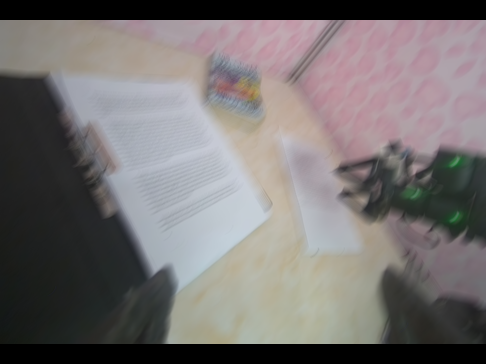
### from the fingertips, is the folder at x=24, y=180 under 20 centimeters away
Nope.

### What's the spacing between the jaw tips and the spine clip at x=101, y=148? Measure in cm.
27.0 centimeters.

